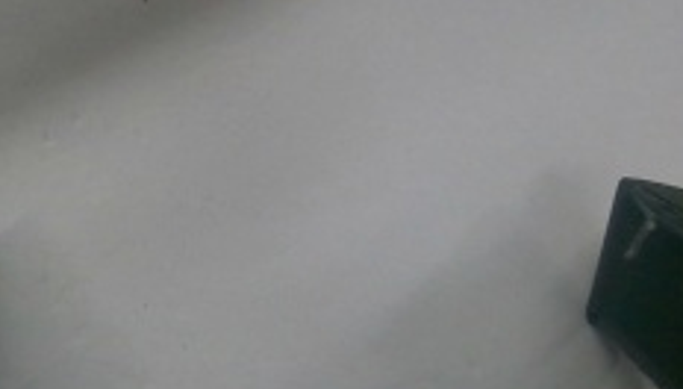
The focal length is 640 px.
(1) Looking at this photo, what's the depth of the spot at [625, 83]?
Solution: About 12.5 cm.
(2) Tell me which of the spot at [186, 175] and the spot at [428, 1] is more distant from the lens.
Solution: The spot at [428, 1].
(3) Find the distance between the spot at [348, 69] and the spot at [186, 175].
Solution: About 3.5 cm.
